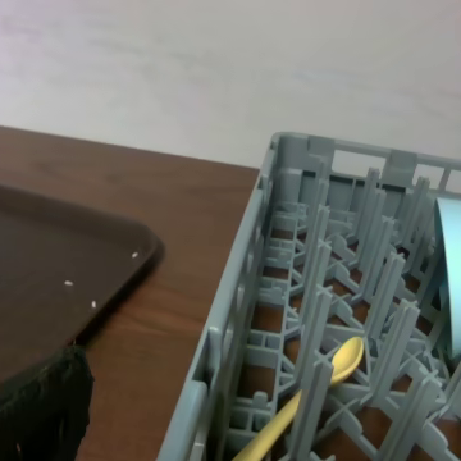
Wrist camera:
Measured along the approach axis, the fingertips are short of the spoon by 0.14 m.
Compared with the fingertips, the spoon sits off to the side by 0.04 m to the right.
